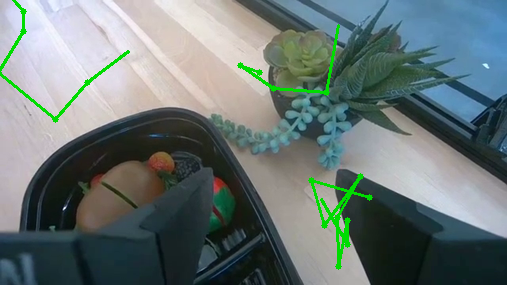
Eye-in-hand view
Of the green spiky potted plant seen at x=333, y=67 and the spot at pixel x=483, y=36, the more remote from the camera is the spot at pixel x=483, y=36.
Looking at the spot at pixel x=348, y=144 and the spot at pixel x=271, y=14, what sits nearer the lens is the spot at pixel x=348, y=144.
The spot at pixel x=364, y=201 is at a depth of 83 mm.
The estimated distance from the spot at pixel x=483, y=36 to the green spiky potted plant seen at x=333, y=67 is 2054 mm.
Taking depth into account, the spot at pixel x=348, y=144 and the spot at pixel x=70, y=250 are 257 mm apart.
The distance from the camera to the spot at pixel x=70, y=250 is 35 mm.
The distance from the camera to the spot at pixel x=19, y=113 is 287 mm.
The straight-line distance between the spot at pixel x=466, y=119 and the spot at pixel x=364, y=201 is 247 mm.
